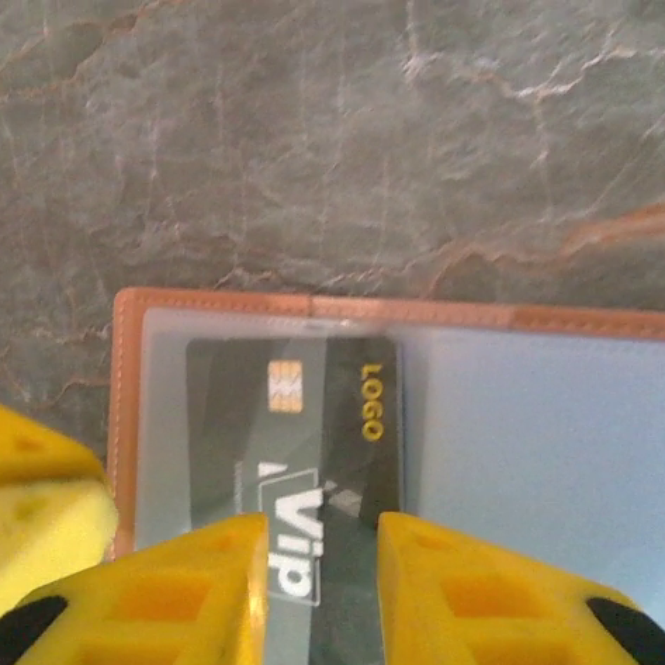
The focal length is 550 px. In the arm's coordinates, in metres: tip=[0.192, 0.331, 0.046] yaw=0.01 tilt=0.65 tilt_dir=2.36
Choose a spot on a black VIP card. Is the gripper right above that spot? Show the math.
Black VIP card: pixel (291, 401)
Spot straight below the gripper: (378, 501)
Gap right in the picture ~ -0.022 m
Gap up in the picture ~ 0.019 m
Picture right, in the arm's axes = (cos(yaw), sin(yaw)) = (cos(0.01), sin(0.01)) = (1.000, 0.010)
Picture up, in the arm's axes = (-sin(yaw), cos(yaw)) = (-0.010, 1.000)
Move = gap right * picture right + gap up * picture up = -0.022 * (1.000, 0.010) + 0.019 * (-0.010, 1.000) = (-0.022, 0.019) m
New position = tip + move = (0.192, 0.331) + (-0.022, 0.019) = (0.170, 0.350) m
Length of the move = sqrt((-0.022)**2 + 0.019**2) = 0.029 m
Lined up (within 0.02 m)? 0.029 >= 0.02, so no
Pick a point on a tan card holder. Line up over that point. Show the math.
Tan card holder: pixel (571, 423)
Spot straight below the gripper: (378, 501)
Gap right in the picture ~ 0.036 m
Gap up in the picture ~ 0.019 m
Picture right, in the arm's axes = (cos(yaw), sin(yaw)) = (cos(0.01), sin(0.01)) = (1.000, 0.010)
Picture up, in the arm's axes = (-sin(yaw), cos(yaw)) = (-0.010, 1.000)
Move = gap right * picture right + gap up * picture up = 0.036 * (1.000, 0.010) + 0.019 * (-0.010, 1.000) = (0.036, 0.019) m
New position = tip + move = (0.192, 0.331) + (0.036, 0.019) = (0.228, 0.350) m
Length of the move = sqrt(0.036**2 + 0.019**2) = 0.041 m
Lined up to begin with (within 0.02 m)? 0.041 >= 0.02, so no
